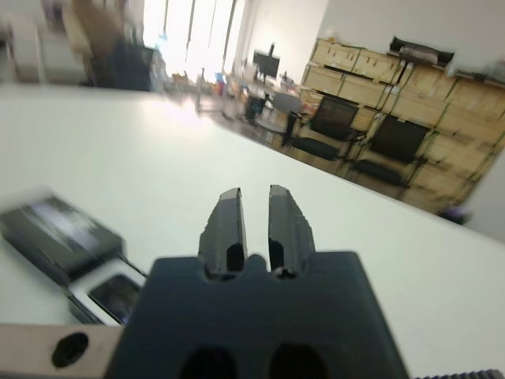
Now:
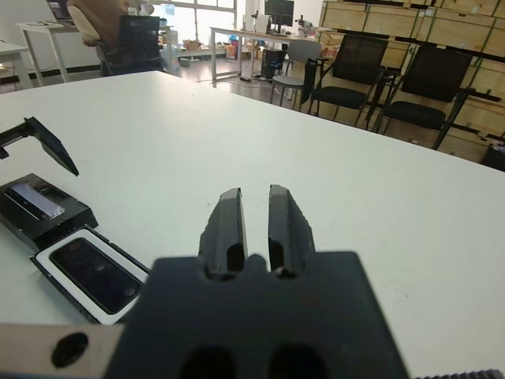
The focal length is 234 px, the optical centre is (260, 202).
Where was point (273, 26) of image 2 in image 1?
[259, 76]
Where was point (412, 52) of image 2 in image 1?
[377, 120]
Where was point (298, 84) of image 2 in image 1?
[279, 131]
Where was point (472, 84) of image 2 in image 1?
[424, 154]
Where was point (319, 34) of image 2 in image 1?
[300, 91]
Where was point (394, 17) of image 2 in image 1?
[365, 89]
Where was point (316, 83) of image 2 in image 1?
[295, 132]
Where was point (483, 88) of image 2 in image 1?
[433, 159]
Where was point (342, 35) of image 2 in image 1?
[320, 95]
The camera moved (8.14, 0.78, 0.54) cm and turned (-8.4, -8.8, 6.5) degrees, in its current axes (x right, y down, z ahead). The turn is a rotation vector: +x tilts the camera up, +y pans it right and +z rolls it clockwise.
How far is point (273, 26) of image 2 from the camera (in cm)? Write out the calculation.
Match in image 1: (259, 76)
Lens distortion: small
Corrected for the turn = (259, 76) rotated by (8.4, 8.8, -6.5) degrees = (279, 25)
Parallax in x = 279 - 273 = 6 px, too small to triangulate
Depth by eye ≈ 332.1 cm
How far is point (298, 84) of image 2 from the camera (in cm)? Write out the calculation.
Match in image 1: (279, 131)
Lens distortion: small
Corrected for the turn = (279, 131) rotated by (8.4, 8.8, -6.5) degrees = (307, 85)
Parallax in x = 307 - 298 = 9 px, too small to triangulate
Depth by eye ≈ 219.2 cm
